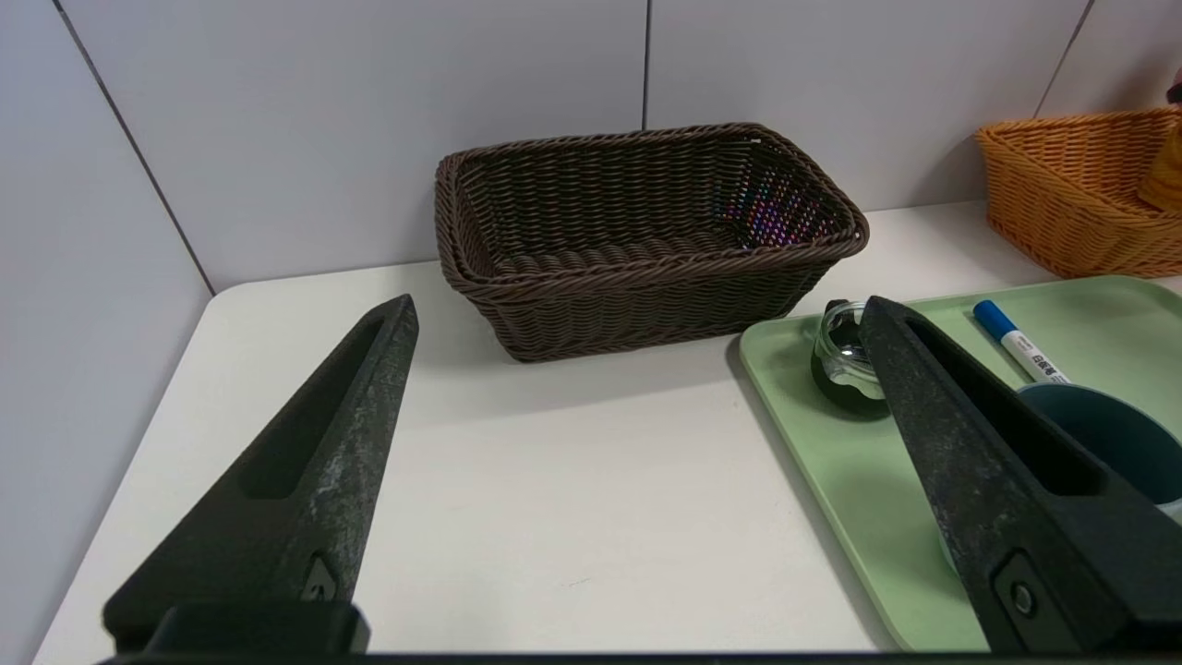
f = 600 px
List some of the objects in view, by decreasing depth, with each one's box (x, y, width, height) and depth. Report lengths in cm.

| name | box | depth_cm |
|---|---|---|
| dark brown wicker basket | [435, 124, 433, 237] | 55.6 |
| light brown wicker basket | [976, 108, 206, 170] | 47.8 |
| green tray | [741, 276, 441, 375] | 45.3 |
| blue marker | [973, 300, 98, 83] | 42.3 |
| glass jar | [811, 300, 77, 117] | 38.4 |
| dark teal cup | [1018, 383, 164, 141] | 27.1 |

